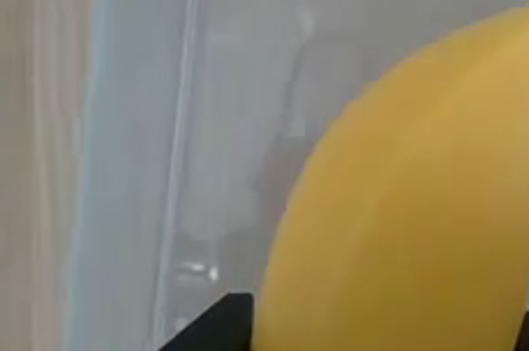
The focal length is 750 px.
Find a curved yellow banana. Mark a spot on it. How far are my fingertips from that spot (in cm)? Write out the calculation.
Where the fingertips would meet: pixel (380, 339), depth ≈ 11.0 cm
Curved yellow banana: pixel (410, 239), depth ≈ 6.9 cm
Forward = object depth - fingertip depth = 6.9 - 11.0 = -4.1 cm
Right of the fingertips ≈ -0.1 cm
Down from the fingertips ≈ -1.6 cm
Straight-line distance = √(forward² + right² + down²) = √((-4.1)² + (-0.1)² + (-1.6)²) = 4.4 cm
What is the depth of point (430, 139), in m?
0.069
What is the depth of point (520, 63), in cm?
7.1
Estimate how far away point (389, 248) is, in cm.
6.9
